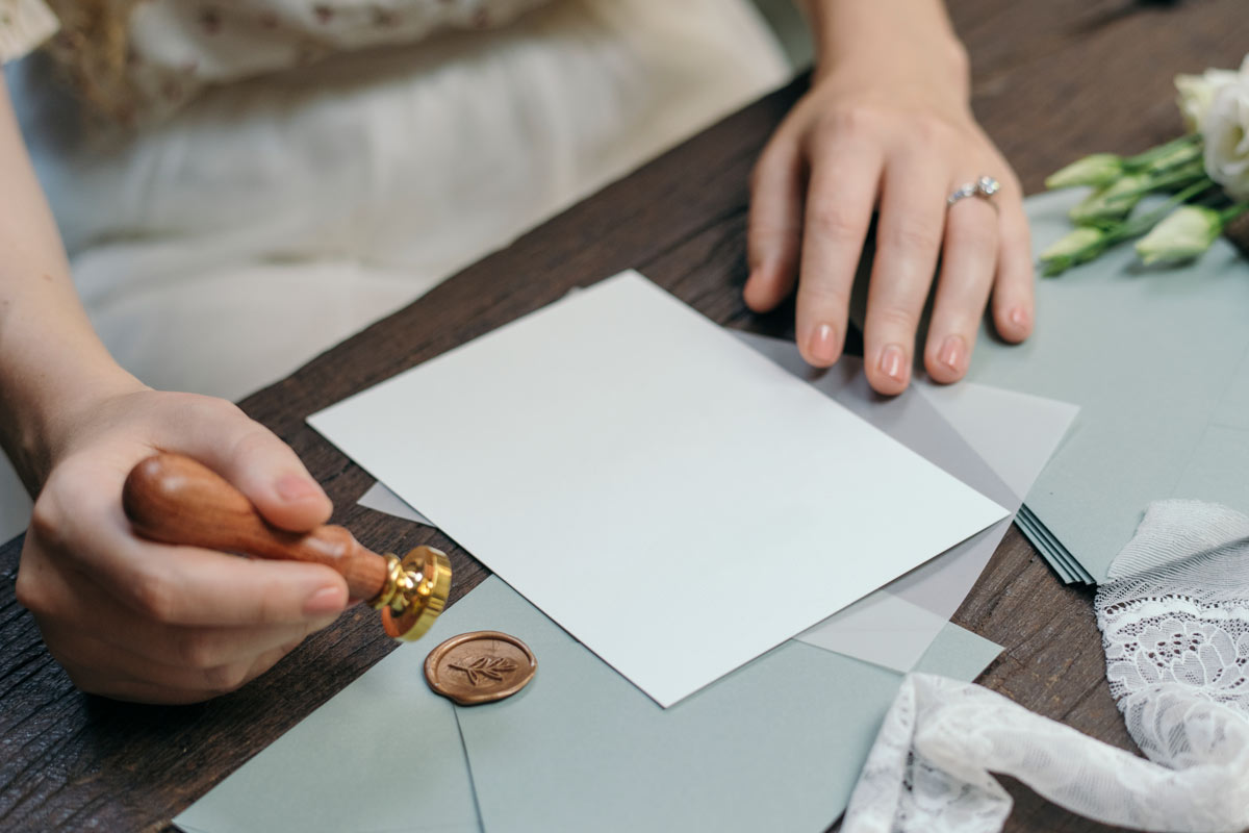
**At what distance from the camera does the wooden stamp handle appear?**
around 0.332 metres

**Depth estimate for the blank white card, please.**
around 0.435 metres

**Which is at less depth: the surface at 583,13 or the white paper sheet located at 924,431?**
the white paper sheet located at 924,431

